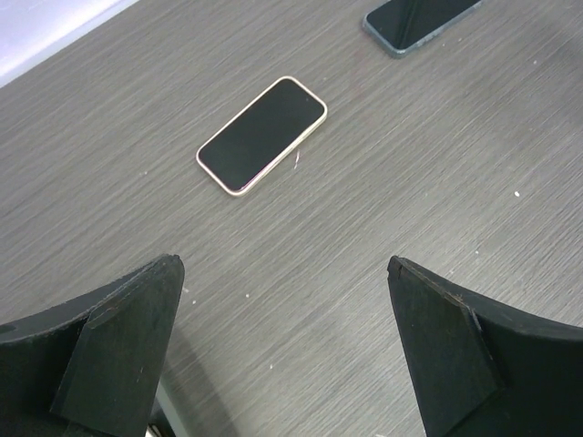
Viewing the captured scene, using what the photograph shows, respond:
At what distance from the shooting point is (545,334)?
0.07 meters

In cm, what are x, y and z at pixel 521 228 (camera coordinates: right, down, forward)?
(23.8, 0.8, 36.8)

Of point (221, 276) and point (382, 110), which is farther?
point (382, 110)

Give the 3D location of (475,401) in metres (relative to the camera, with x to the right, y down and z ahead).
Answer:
(0.042, 0.042, 0.081)

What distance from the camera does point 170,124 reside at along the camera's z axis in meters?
0.43

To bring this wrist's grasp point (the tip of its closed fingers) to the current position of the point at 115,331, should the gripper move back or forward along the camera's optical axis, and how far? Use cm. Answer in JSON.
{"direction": "back", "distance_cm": 5.7}

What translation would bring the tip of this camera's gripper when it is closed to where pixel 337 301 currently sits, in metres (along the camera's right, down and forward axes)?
(0.049, 0.064, 0.210)

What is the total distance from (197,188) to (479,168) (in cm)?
31.3

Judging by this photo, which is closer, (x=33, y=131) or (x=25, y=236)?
(x=25, y=236)

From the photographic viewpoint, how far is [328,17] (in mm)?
457

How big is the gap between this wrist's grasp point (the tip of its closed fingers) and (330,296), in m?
0.22

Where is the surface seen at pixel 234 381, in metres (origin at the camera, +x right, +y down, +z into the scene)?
(-0.056, 0.156, 0.345)

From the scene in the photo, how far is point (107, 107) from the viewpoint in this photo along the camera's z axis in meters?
0.44

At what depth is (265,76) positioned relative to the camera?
1.438ft

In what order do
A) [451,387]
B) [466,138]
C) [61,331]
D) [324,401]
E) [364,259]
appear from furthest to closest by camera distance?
[466,138]
[364,259]
[324,401]
[451,387]
[61,331]

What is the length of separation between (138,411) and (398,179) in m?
0.34

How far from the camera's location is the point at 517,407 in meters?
0.07

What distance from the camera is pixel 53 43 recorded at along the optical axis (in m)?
0.48

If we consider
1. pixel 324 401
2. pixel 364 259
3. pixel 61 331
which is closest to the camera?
pixel 61 331

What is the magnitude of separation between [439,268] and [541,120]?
0.21 meters

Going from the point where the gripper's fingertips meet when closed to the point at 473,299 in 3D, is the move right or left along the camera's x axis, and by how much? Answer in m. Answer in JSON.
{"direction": "right", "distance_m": 0.052}

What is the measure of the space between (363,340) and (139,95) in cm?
38.8

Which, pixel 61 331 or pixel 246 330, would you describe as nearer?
pixel 61 331

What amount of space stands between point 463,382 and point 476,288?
11.97 inches

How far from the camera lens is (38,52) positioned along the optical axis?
0.48m

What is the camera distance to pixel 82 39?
47.4cm

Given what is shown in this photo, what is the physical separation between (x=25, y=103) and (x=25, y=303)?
0.26m
